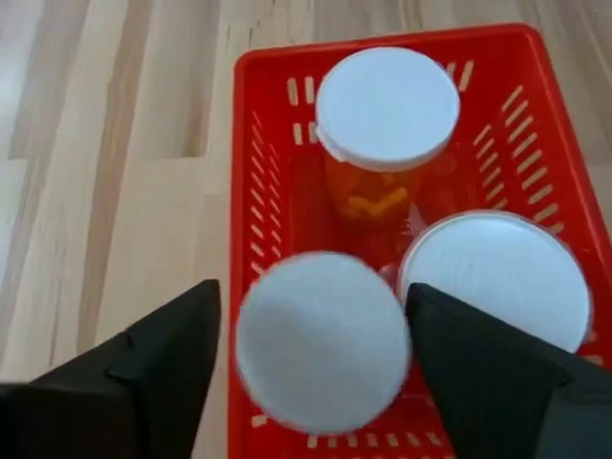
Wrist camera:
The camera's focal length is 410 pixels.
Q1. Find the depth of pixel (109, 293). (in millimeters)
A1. ~188 millimeters

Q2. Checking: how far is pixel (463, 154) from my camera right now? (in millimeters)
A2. ~193 millimeters

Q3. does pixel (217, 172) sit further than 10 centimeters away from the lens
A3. yes

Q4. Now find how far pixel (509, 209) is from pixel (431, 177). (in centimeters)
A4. ~4 centimeters

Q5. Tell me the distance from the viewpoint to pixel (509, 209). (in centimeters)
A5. ~16 centimeters

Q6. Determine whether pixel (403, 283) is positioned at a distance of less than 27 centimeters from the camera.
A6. yes

